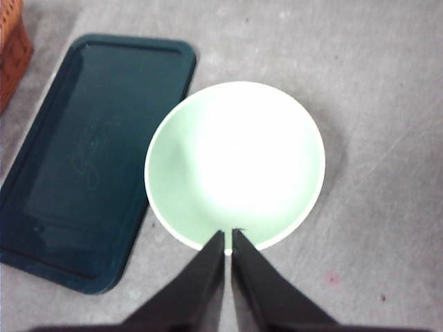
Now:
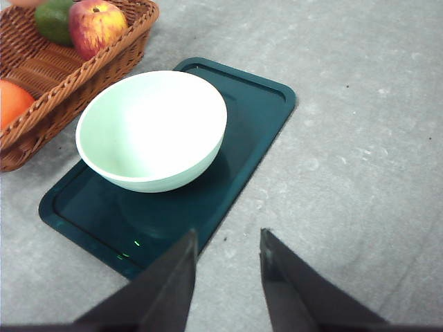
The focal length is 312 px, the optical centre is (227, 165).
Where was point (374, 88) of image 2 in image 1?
[275, 13]
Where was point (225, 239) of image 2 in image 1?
[153, 225]
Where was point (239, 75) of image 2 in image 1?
[132, 43]
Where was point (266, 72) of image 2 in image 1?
[161, 29]
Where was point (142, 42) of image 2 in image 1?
[20, 38]
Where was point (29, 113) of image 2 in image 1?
out of view
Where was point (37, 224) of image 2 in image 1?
out of view
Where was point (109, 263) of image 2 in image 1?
[53, 279]
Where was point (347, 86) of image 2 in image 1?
[247, 20]
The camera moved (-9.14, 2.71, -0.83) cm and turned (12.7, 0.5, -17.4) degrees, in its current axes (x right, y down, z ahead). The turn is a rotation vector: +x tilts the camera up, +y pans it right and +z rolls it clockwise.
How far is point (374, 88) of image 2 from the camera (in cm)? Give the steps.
In image 1: (275, 13)
Lens distortion: small
Corrected for the turn = (275, 13) rotated by (-12.7, -0.5, 17.4) degrees = (299, 109)
Shift in x = 299 − 374 = -75 px
Pixels from centre = 299 − 227 = 72 px
Depth = (focal length × move right − pixels from centre × move ahead) / shift = (312 × (-9.14) − 72 × (-0.83)) / (-75) = (-2851.68 − (-59.76)) / (-75) = -2791.92 / (-75) = 37.2 cm
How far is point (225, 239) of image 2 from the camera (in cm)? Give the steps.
In image 1: (153, 225)
Lens distortion: small
Corrected for the turn = (153, 225) rotated by (-12.7, -0.5, 17.4) degrees = (119, 272)
Shift in x = 119 − 225 = -106 px
Pixels from centre = 119 − 227 = -108 px
Depth = (focal length × move right − pixels from centre × move ahead) / shift = (312 × (-9.14) − (-108) × (-0.83)) / (-106) = (-2851.68 − 89.64) / (-106) = -2941.32 / (-106) = 27.7 cm
